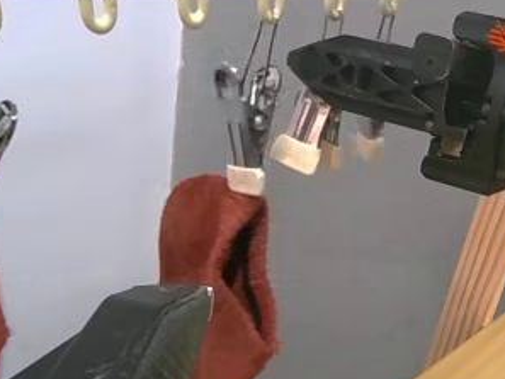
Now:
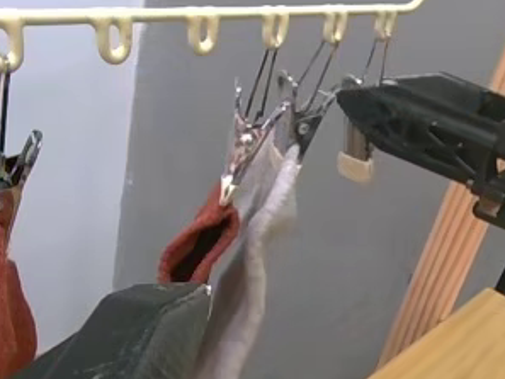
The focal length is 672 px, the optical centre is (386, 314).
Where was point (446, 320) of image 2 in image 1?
[488, 326]
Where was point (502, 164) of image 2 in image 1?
moved
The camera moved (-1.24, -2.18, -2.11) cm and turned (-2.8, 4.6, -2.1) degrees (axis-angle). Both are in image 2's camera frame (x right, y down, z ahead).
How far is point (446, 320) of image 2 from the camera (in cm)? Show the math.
In image 1: (488, 326)
Lens distortion: small
Corrected for the turn = (488, 326) rotated by (2.8, -4.6, 2.1) degrees = (433, 296)
Parallax in y = 296 - 320 = -24 px
Pixels from centre = 296 - 314 = -18 px
Depth = (focal length × move down - pixels from centre × move ahead) / parallax = (672 × (-2.18) - (-18) × (-2.11)) / (-24) = (-1464.96 - 37.98) / (-24) = -1502.94 / (-24) = 62.6 cm
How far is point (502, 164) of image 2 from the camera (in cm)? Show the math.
In image 1: it moved, so can't triangulate
Depth by eye ≈ 27.0 cm
